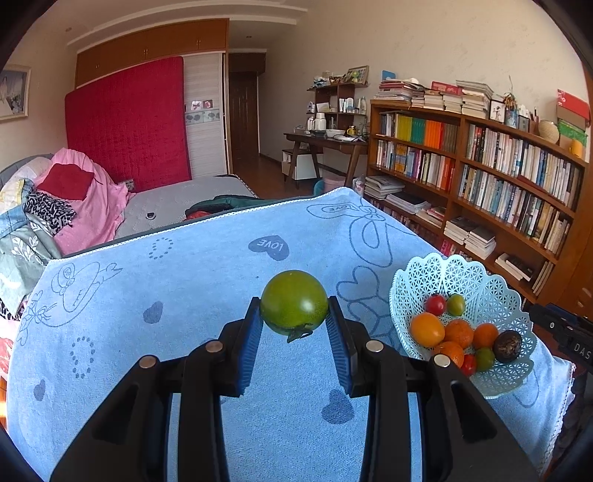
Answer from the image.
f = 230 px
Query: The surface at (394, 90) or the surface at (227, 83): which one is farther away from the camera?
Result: the surface at (227, 83)
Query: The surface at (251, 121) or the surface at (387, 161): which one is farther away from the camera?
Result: the surface at (251, 121)
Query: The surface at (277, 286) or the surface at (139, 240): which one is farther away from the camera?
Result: the surface at (139, 240)
